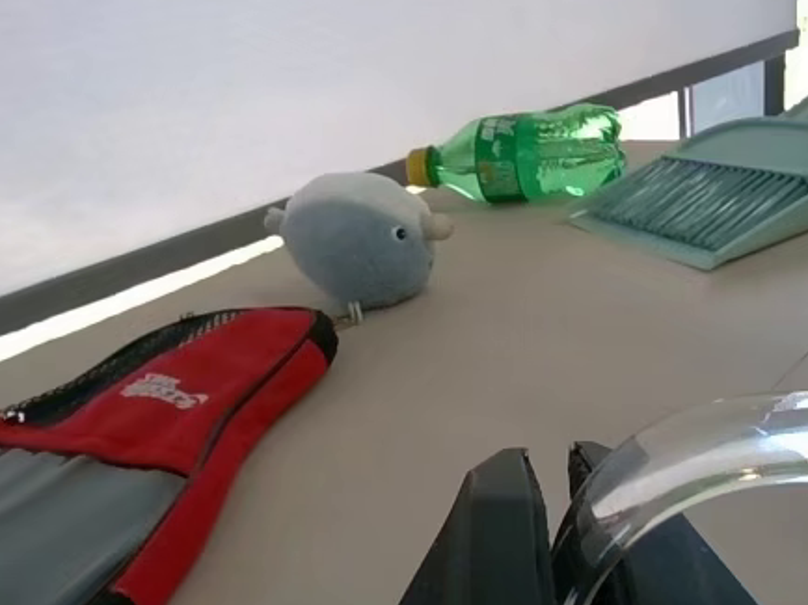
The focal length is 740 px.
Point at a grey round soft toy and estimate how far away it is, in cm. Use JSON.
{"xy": [358, 235], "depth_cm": 38.4}
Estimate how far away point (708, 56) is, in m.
1.189
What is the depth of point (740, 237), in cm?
39.2
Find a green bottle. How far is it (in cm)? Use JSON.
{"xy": [529, 157], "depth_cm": 53.0}
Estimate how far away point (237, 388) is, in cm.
30.2
